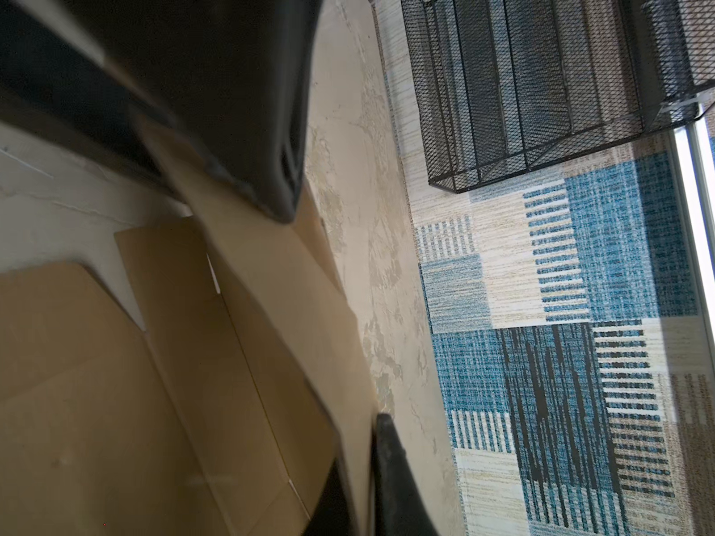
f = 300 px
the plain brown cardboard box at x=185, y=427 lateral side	Left.
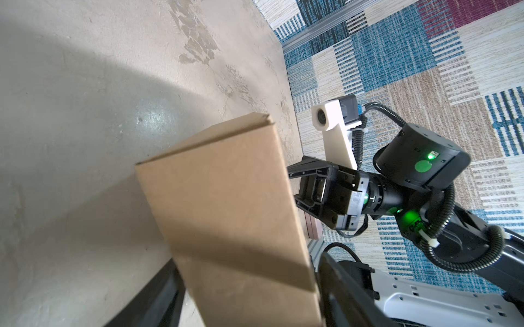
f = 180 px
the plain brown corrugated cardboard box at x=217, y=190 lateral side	Left.
